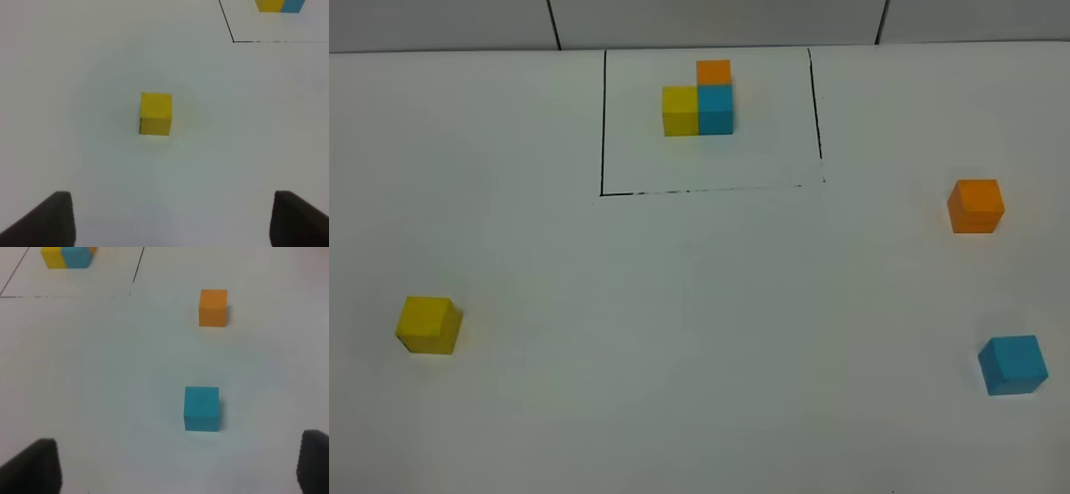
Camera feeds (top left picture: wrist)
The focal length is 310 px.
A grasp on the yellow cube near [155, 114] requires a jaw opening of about 0.039 metres.
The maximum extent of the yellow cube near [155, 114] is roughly 0.055 metres.
